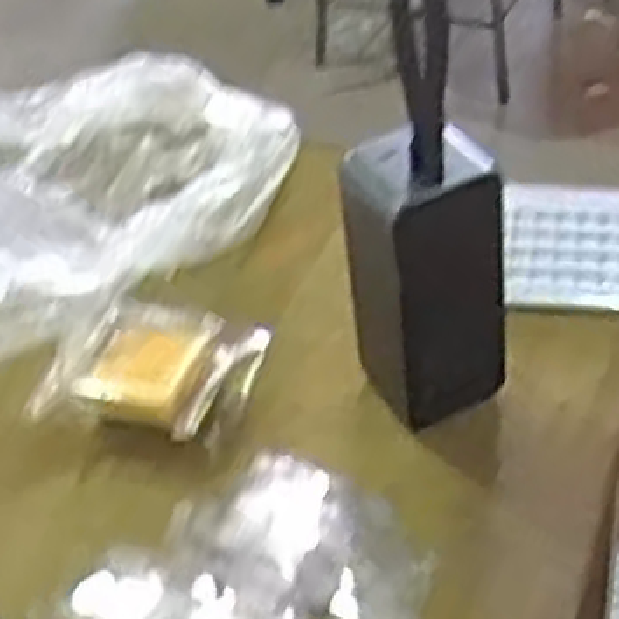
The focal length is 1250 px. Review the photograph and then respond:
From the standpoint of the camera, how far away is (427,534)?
0.514m

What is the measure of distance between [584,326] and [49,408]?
253 millimetres

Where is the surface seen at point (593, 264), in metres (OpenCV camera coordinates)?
(0.144, -0.022, 0.622)

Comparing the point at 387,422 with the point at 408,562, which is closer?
the point at 408,562

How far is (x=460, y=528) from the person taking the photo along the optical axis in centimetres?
51.9

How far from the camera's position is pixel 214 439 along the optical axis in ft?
1.829

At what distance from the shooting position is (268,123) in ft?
2.243

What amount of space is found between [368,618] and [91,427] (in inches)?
6.33

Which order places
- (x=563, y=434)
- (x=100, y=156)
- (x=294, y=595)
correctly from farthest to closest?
(x=100, y=156), (x=563, y=434), (x=294, y=595)

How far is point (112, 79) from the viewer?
2.400ft

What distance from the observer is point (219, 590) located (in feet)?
1.644

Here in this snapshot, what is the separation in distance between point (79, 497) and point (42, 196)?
0.132 metres

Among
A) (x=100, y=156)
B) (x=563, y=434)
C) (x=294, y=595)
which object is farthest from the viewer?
(x=100, y=156)

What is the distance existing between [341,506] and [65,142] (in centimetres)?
28.2

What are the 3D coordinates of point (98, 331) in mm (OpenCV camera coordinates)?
(-95, 10, 580)

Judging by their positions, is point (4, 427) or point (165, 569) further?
point (4, 427)

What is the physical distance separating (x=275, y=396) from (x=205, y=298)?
0.093 metres

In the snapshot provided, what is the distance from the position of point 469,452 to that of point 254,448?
9.4 centimetres

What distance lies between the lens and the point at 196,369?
21.09 inches

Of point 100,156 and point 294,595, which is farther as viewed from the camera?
point 100,156

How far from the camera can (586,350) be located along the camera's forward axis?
1.935 ft

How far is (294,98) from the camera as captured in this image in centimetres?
214.5

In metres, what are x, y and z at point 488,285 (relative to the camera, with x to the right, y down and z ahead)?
(0.075, -0.010, 0.520)
